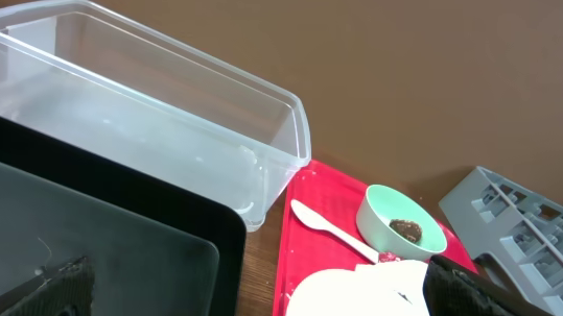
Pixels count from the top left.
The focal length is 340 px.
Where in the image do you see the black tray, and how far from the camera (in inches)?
(54, 226), 10.1 inches
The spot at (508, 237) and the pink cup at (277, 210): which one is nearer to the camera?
I can't find the pink cup in this picture.
